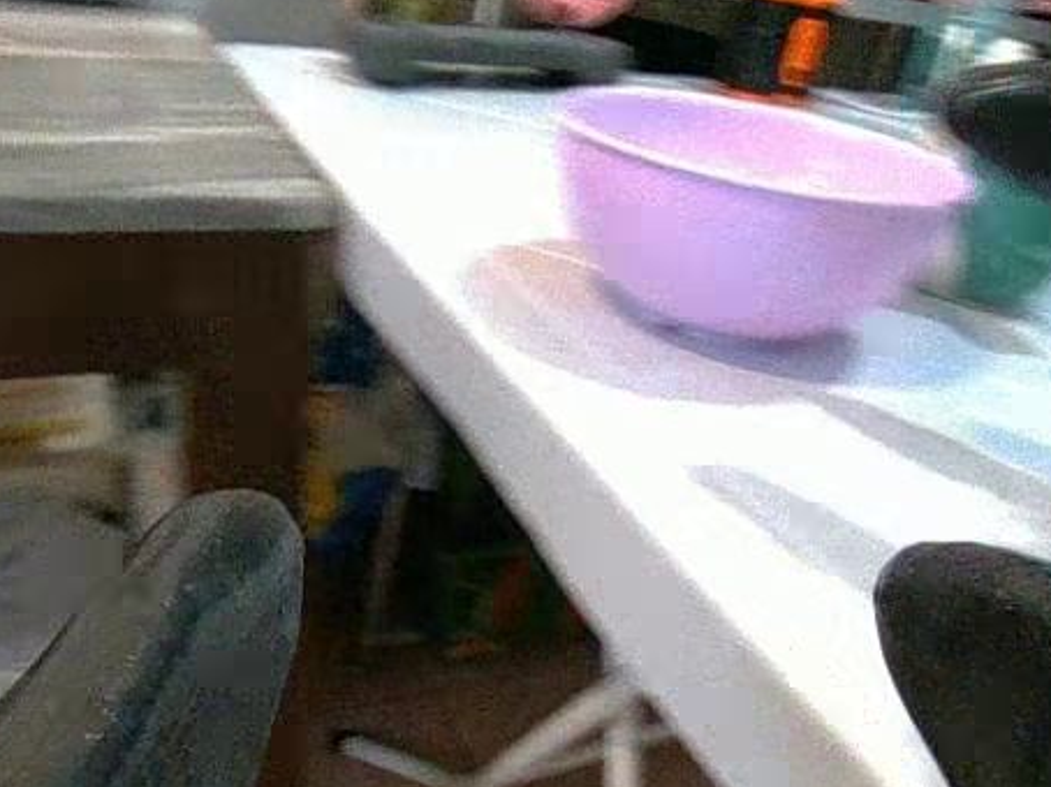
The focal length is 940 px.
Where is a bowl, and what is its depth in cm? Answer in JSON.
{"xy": [748, 200], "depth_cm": 26.8}
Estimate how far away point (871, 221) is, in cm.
27.1
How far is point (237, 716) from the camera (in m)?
0.081
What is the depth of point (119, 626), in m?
0.070
